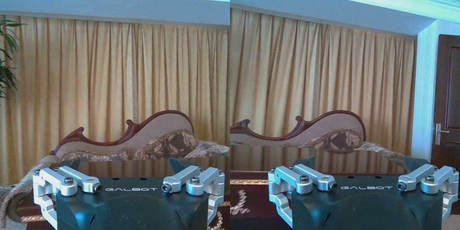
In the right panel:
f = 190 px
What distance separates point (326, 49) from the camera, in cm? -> 279.5 centimeters
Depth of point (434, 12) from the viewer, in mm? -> 2199 millimeters
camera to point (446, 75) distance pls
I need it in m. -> 2.065 meters
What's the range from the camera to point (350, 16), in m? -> 2.356 meters
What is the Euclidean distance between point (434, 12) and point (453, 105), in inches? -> 44.9 inches
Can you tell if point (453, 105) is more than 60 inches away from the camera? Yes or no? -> Yes
